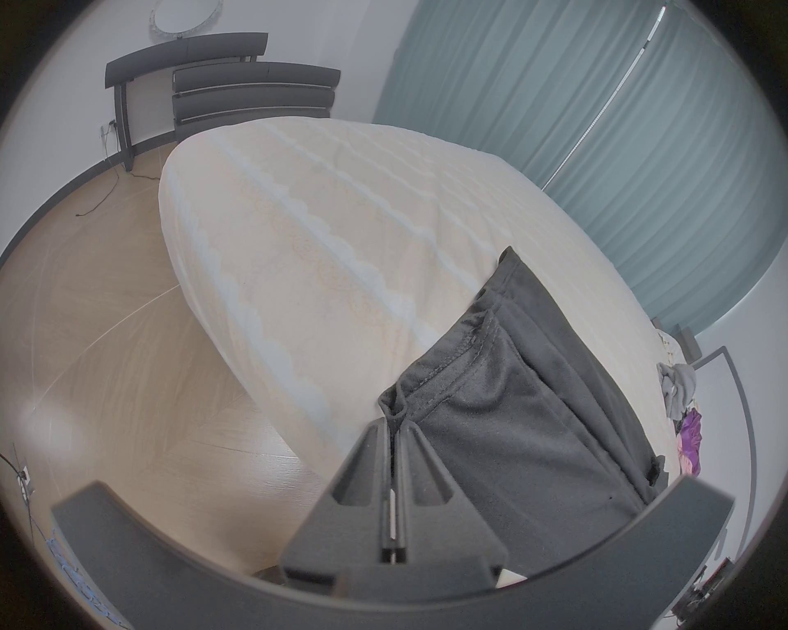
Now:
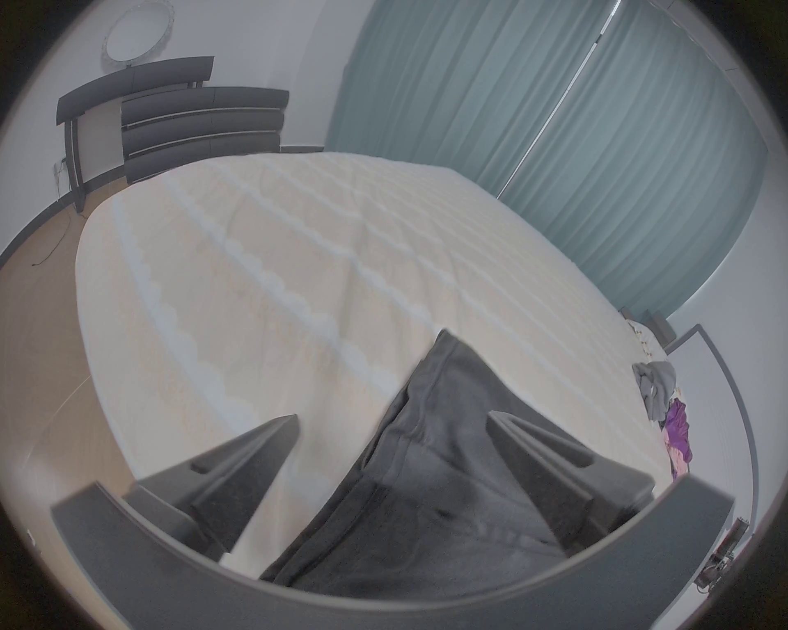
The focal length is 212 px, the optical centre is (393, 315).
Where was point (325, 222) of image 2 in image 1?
[409, 175]
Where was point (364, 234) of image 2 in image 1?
[440, 189]
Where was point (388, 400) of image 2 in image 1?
[472, 293]
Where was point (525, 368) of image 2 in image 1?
[566, 314]
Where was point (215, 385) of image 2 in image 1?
[346, 251]
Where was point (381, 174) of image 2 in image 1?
[441, 150]
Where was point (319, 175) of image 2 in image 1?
[393, 142]
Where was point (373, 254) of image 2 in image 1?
[449, 203]
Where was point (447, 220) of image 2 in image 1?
[500, 195]
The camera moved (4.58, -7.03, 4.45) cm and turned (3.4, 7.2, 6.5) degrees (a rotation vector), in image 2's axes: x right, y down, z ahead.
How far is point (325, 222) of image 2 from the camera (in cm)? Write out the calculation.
Same point in image 1: (409, 175)
Lens distortion: too large to triangulate
Estimated depth ≈ 22.8 cm
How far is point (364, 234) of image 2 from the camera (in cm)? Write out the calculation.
Same point in image 1: (440, 189)
Lens distortion: too large to triangulate
Estimated depth ≈ 24.1 cm
